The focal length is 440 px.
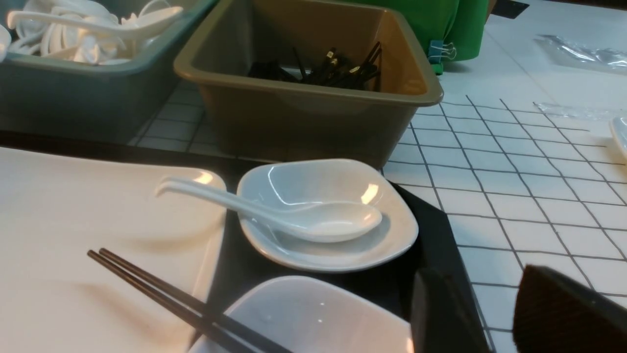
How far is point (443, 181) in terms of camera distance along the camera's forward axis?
0.44m

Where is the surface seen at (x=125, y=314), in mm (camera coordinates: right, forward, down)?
(-115, 260, 76)

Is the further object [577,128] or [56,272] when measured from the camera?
[577,128]

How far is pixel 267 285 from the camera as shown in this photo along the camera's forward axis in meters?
0.26

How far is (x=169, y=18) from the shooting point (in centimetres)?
45.1

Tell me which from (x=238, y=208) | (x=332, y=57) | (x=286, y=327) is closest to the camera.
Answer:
(x=286, y=327)

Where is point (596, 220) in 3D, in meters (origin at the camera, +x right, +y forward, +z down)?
(0.255, 0.415, 0.033)

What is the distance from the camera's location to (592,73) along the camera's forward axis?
77.6cm

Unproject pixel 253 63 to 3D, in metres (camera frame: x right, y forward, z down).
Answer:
(-0.095, 0.612, -0.167)

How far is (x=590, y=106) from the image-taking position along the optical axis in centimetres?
64.6

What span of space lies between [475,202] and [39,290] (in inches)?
13.80

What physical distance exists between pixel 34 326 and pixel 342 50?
483mm

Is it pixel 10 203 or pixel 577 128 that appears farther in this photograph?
pixel 577 128

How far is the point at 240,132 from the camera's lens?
1.336 feet

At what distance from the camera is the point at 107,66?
35.1cm

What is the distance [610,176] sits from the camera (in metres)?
0.48

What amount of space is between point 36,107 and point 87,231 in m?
0.15

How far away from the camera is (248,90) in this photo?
365 mm

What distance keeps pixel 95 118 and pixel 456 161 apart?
0.36m

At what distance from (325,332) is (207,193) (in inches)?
4.77

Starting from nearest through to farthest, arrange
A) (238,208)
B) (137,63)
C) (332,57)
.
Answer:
(238,208) → (137,63) → (332,57)

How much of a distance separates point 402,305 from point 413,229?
5.4 cm

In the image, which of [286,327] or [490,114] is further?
[490,114]
